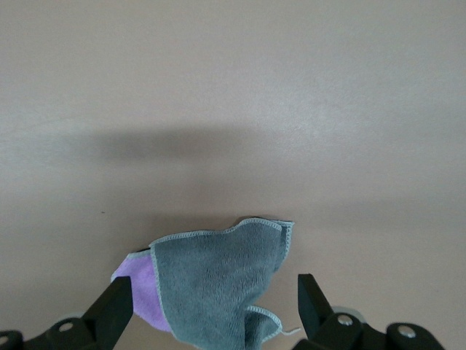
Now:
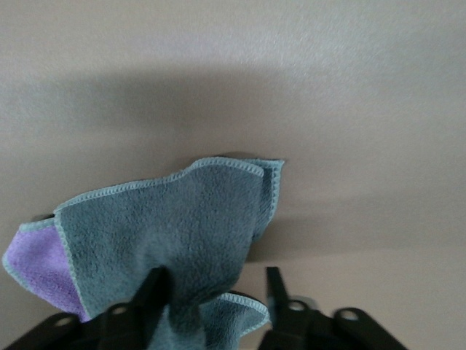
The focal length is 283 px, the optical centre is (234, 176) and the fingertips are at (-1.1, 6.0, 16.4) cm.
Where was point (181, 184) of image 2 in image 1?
[233, 234]
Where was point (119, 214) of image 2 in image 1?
[191, 250]
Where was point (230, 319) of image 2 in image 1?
[258, 326]
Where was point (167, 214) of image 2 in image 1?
[224, 253]
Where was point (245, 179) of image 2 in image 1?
[271, 231]
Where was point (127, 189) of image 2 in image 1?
[197, 234]
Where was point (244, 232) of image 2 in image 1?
[272, 264]
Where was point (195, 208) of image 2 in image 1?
[244, 247]
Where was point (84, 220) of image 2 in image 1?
[169, 252]
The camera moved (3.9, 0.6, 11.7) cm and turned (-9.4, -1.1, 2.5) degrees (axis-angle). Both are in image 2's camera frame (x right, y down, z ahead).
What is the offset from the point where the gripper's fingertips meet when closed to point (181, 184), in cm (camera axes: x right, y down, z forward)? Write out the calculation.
In image 1: (233, 234)
Lens distortion: small
With the camera's turn undone = (233, 234) rotated by (9.4, 1.1, -2.5) degrees = (240, 187)
Shift in x = 240 - 181 = 59 px
Pixels from centre = 240 - 234 = 6 px
Depth = (focal length * move right - pixels from centre * move ahead) / shift = (283 * 3.9 - 6 * 11.7) / 59 = (1103.7 - 70.2) / 59 = 1033.5 / 59 = 17.5 cm
Right of the camera = (x - centre x) * depth / focal length = (181 - 234) * 17.5 / 283 = -3.3 cm
Down from the camera = (y - centre y) * depth / focal length = (184 - 176) * 17.5 / 283 = 0.5 cm
Offset = (right, down, depth) - fingertips = (-3.3, 0.5, 17.5) - (-1.1, 6.0, 16.4) = (-2.2, -5.5, 1.1) cm
Between the fingers? no
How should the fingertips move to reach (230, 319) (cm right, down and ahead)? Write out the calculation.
In image 1: (258, 326)
Lens distortion: small
With the camera's turn undone = (258, 326) rotated by (9.4, 1.1, -2.5) degrees = (267, 270)
Shift in y = 270 - 319 = -49 px
Pixels from centre = 270 - 176 = 94 px
Depth = (focal length * move down - pixels from centre * move ahead) / shift = (283 * 0.6 - 94 * 11.7) / (-49) = (169.8 - 1099.8) / (-49) = -930 / (-49) = 19.0 cm
Right of the camera = (x - centre x) * depth / focal length = (230 - 234) * 19.0 / 283 = -0.3 cm
Down from the camera = (y - centre y) * depth / focal length = (319 - 176) * 19.0 / 283 = 9.6 cm
Offset = (right, down, depth) - fingertips = (-0.3, 9.6, 19.0) - (-1.1, 6.0, 16.4) = (0.8, 3.6, 2.6) cm
Between the fingers? no
